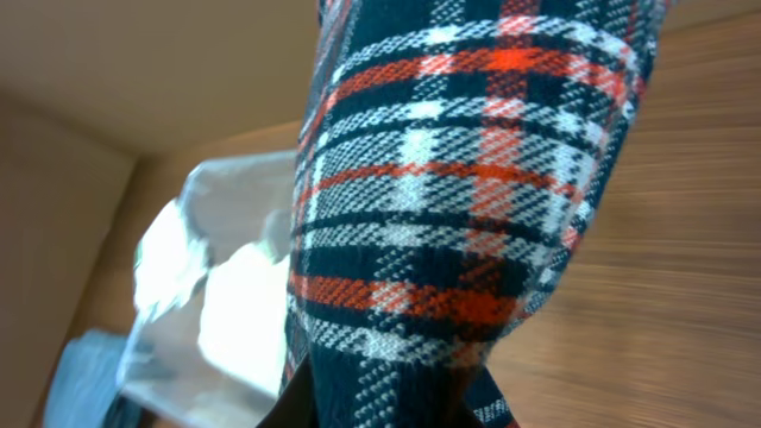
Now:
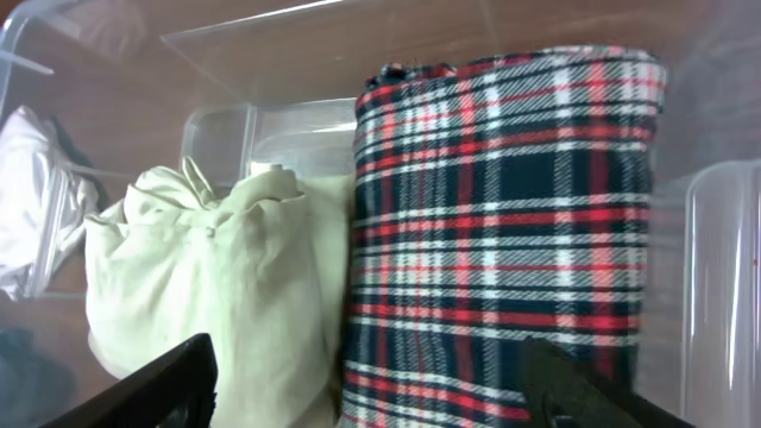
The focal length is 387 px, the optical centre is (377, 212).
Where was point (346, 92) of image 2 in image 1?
hidden
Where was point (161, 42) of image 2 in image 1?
[256, 181]
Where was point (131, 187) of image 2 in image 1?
[231, 254]
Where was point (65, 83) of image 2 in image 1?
[207, 199]
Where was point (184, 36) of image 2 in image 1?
[268, 180]
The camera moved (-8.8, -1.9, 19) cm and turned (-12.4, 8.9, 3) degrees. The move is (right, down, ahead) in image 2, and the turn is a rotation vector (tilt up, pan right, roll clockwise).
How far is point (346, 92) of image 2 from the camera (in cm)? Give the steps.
Match in image 1: hidden, so can't triangulate
Depth by eye: about 27.9 cm
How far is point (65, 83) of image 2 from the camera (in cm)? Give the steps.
Match in image 1: (207, 199)
Lens distortion: small
Corrected for the turn = (207, 199) rotated by (12.4, -8.9, -3) degrees = (120, 120)
Disparity in x = 120 - 65 = 55 px
Pixels from centre = 120 - 377 = -257 px
Depth = (focal length * move right - pixels from centre * move ahead) / disparity = (387 * (-8.8) - (-257) * 19) / 55 = (-3405.6 - (-4883)) / 55 = 1477.4 / 55 = 26.9 cm
